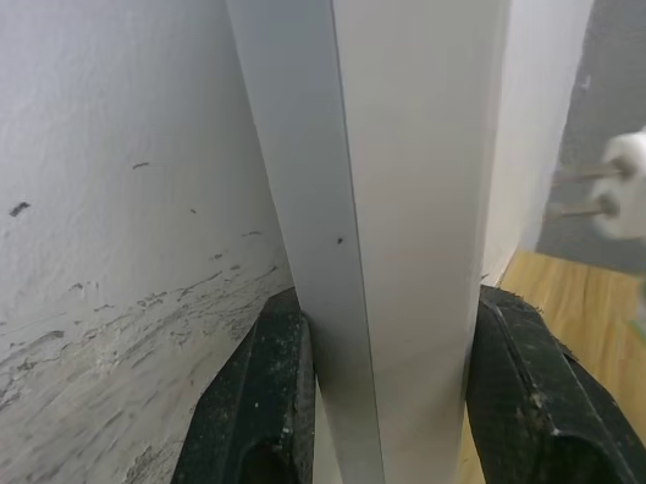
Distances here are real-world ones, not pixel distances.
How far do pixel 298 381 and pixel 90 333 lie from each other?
1.41 inches

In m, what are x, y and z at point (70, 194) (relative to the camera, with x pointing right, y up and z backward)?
(-0.036, 0.007, -0.070)

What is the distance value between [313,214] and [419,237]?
0.01m

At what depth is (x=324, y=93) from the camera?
0.06 metres

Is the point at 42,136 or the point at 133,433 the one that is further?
the point at 133,433

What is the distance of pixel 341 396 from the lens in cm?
8.7

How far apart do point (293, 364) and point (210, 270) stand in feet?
0.11

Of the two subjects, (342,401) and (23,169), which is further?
(342,401)

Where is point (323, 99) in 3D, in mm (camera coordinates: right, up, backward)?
(0, 18, -61)

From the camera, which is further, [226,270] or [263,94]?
[226,270]

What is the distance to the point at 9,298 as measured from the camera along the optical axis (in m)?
0.07

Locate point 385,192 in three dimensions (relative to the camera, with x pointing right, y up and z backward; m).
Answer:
(0.009, 0.007, -0.066)

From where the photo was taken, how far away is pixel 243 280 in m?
0.10

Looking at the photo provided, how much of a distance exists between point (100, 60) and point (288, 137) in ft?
0.10

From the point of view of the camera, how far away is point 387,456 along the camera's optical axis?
96 millimetres

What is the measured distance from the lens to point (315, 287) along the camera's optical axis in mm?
74

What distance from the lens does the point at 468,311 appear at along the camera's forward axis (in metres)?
0.07

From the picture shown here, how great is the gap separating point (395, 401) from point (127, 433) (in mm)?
50

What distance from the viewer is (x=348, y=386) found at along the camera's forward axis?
0.278 ft

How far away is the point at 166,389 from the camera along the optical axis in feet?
0.31
